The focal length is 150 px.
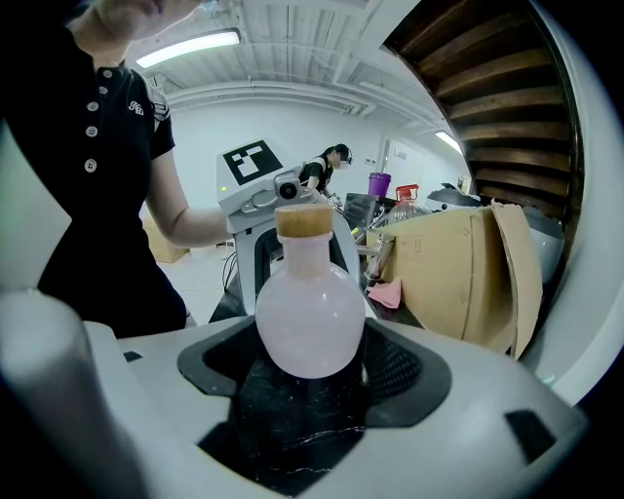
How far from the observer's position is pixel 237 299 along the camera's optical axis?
1.076ft

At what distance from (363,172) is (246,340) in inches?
116.47

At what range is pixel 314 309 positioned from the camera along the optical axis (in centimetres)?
6.4

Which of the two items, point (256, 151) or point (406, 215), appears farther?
point (406, 215)

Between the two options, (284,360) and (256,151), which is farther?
(256,151)

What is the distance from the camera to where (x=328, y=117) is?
2.06m

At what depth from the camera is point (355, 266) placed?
0.445 ft

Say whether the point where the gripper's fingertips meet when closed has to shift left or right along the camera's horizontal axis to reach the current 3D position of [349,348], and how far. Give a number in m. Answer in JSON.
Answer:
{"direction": "right", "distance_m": 0.028}

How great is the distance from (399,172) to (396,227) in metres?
2.93

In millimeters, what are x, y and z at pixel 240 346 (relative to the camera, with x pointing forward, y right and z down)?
(60, -35, 49)

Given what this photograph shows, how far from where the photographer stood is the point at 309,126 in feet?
6.87

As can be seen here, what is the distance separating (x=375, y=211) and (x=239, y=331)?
91.6 cm

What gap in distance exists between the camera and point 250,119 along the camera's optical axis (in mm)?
1925

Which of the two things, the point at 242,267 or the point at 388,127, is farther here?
the point at 388,127

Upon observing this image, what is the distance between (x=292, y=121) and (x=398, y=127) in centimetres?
203.5

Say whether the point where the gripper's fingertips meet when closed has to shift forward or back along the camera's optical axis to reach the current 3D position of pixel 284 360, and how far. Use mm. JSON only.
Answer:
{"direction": "back", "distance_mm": 34}

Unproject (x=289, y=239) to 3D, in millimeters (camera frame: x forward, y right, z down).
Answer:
(64, -10, -4)

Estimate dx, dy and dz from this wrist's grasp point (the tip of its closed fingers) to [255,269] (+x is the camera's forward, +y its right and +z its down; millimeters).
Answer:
(25, -46, -32)

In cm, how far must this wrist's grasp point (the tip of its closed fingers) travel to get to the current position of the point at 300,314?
4.8

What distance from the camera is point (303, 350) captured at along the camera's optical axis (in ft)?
0.22

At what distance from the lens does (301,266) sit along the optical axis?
67mm

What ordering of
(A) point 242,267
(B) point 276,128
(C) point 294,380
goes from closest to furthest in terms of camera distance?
(A) point 242,267, (C) point 294,380, (B) point 276,128

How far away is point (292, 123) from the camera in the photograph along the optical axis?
204.7 centimetres

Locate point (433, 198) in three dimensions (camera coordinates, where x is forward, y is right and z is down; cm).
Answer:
(116.5, 117.9, -47.8)

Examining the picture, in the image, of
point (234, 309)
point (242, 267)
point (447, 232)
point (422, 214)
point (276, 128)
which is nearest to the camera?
point (242, 267)

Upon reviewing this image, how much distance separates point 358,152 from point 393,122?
41.48 inches

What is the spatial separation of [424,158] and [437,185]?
73.5 centimetres
